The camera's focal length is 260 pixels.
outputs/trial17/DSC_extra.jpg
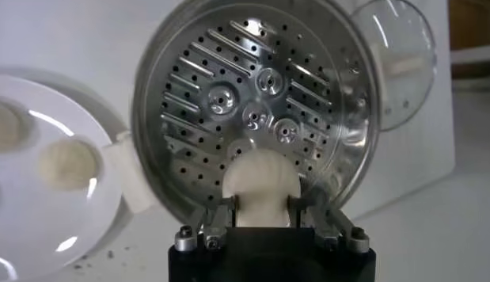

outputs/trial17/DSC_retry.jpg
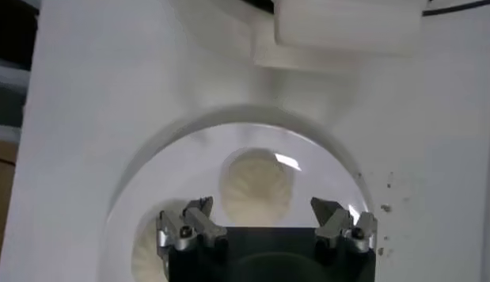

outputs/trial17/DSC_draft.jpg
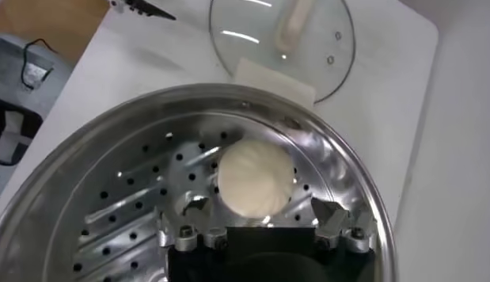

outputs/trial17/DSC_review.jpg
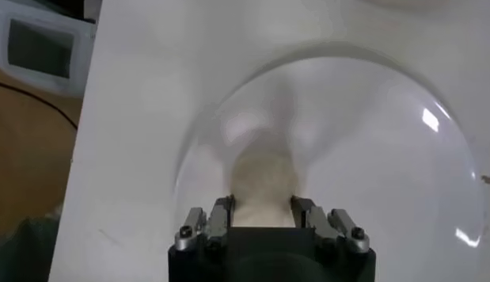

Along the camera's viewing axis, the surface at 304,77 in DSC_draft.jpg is 47.3 cm out.
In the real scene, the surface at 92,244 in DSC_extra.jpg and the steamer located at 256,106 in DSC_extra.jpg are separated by 35.7 cm, point to point.
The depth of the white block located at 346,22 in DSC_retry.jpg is 12.4 cm.
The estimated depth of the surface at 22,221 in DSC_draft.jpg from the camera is 17.4 cm.
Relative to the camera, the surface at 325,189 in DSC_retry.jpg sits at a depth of 30.7 cm.
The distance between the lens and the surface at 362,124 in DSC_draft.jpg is 49.3 cm.
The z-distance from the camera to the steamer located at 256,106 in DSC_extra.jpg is 35.3 cm.
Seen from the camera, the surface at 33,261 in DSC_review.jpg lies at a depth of 76.1 cm.
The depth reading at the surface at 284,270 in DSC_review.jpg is 12.4 cm.
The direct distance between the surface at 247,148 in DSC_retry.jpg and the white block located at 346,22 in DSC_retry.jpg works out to 19.0 cm.
